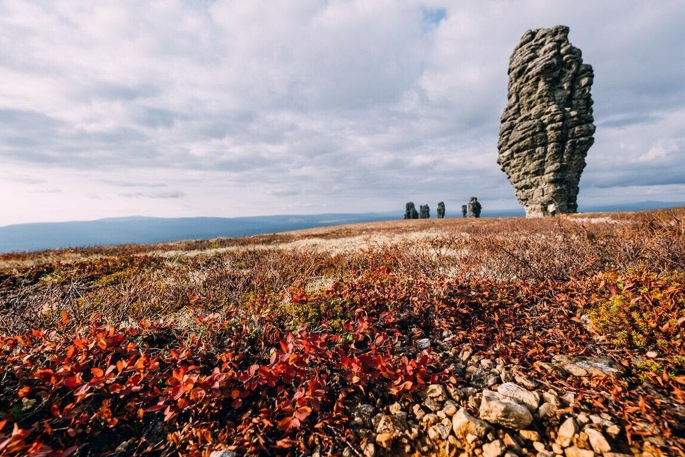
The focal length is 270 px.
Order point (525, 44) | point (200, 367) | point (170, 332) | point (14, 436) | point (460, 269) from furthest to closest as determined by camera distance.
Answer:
point (525, 44)
point (460, 269)
point (170, 332)
point (200, 367)
point (14, 436)

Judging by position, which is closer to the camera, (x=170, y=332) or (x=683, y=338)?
(x=683, y=338)

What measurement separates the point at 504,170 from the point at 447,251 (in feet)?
136

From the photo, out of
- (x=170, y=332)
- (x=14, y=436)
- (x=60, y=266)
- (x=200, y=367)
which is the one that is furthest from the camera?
(x=60, y=266)

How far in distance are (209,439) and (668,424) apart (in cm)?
446

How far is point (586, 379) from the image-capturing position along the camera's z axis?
3.20 m

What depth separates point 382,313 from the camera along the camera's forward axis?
4.84m

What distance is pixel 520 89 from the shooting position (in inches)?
1588

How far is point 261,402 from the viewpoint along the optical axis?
3268 millimetres

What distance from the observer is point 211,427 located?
119 inches

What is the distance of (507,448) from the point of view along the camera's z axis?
2.59 m

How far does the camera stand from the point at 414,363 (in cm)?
355

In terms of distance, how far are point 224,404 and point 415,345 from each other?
2.87 m

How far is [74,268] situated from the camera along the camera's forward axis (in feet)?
37.5

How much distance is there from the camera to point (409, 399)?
3.25 meters

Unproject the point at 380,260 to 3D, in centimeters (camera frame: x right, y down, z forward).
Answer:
(128, 109, 914)

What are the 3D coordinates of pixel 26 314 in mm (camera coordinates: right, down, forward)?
(-6229, 1707, 5378)

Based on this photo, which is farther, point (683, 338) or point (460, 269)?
point (460, 269)

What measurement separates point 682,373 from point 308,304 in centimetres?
513

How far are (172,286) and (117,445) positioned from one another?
474 centimetres

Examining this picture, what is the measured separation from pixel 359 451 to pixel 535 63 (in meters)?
50.8

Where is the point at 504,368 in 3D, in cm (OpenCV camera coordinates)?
(221, 191, 370)

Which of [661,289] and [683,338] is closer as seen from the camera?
[683,338]
